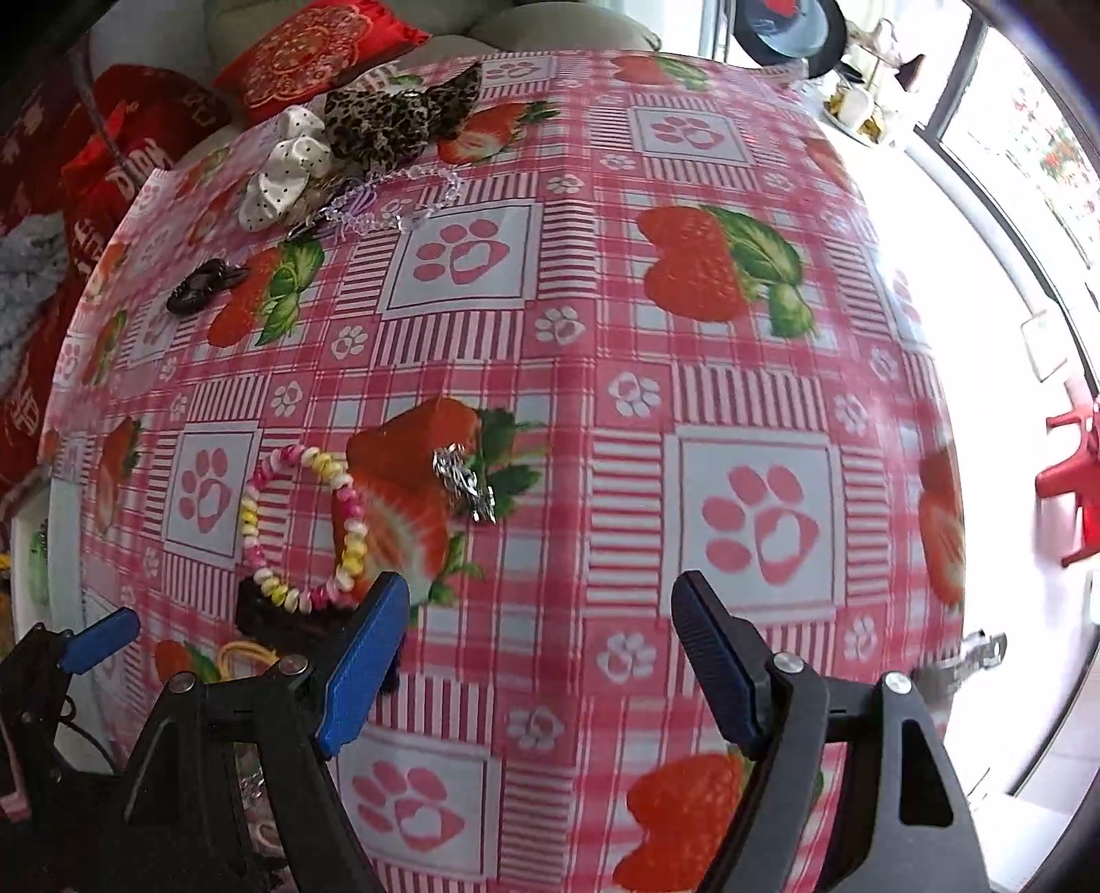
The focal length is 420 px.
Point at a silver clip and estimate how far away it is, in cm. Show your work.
Pixel: (464, 488)
Endpoints: (438, 449), (492, 523)
Size in the image = √((492 − 438)² + (523 − 449)²) = 92 px
Physical size ≈ 3.5 cm
Depth = focal length × physical size / size in the image = 420 × 3.5 / 92 = 16.0 cm
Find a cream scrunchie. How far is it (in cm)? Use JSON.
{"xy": [300, 156], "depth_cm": 18.1}
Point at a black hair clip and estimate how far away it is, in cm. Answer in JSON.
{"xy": [212, 277], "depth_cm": 20.0}
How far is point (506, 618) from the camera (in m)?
0.14
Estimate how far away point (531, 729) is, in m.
0.13
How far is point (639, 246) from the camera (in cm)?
17.3
